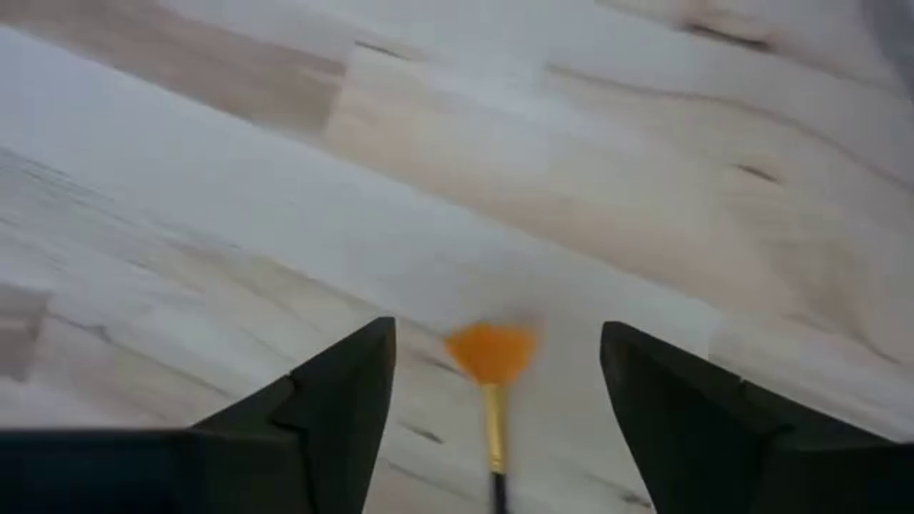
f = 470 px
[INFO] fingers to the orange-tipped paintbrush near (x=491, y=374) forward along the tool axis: 4.4 centimetres
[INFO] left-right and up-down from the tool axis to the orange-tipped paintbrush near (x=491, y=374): 0.1 centimetres to the right, then 4.0 centimetres down
